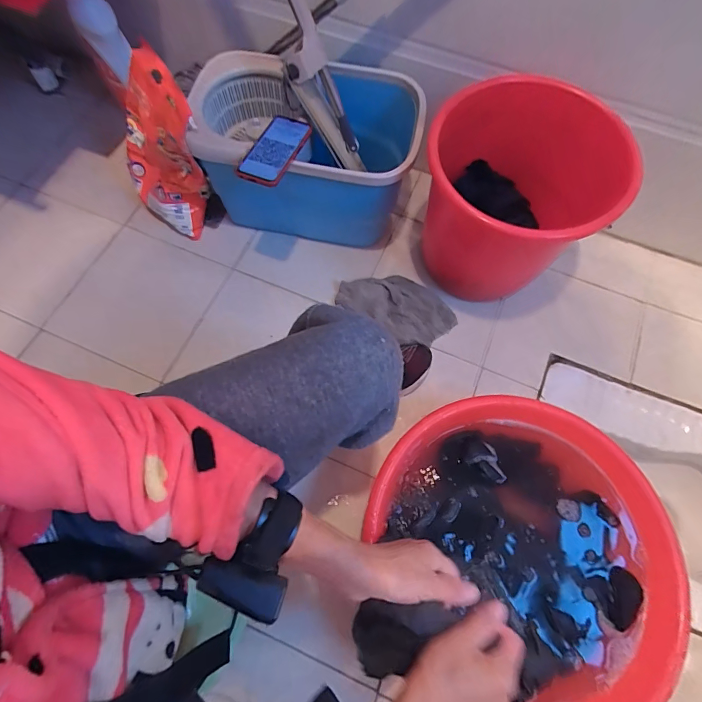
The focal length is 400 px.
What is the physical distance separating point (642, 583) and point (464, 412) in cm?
36.6

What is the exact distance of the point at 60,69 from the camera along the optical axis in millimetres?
1059

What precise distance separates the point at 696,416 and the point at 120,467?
107.4cm

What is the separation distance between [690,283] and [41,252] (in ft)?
5.257

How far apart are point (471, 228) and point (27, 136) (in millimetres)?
1172

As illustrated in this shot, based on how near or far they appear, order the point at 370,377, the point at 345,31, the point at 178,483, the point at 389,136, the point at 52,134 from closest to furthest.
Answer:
1. the point at 178,483
2. the point at 370,377
3. the point at 345,31
4. the point at 389,136
5. the point at 52,134

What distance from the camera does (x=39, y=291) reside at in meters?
0.965

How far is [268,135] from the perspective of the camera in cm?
72.3

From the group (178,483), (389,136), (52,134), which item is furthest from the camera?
(52,134)

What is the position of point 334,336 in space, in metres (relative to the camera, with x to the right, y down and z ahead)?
(-0.014, -0.012, 0.341)

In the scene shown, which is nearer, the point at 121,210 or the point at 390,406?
the point at 390,406

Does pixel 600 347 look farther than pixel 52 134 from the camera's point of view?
No

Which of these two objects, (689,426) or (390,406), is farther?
(689,426)

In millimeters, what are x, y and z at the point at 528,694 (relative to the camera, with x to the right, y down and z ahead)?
(246, 477, 554)

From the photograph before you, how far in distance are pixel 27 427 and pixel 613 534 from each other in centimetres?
77.7

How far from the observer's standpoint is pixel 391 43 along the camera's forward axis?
0.826 meters

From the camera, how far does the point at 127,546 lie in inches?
14.72

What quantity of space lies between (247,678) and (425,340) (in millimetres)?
679

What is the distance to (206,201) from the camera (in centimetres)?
95.9

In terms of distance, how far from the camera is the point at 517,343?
901 mm

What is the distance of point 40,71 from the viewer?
108.9 centimetres

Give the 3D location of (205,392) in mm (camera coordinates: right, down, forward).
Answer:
(-129, 37, 353)

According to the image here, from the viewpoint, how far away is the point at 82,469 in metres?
0.251
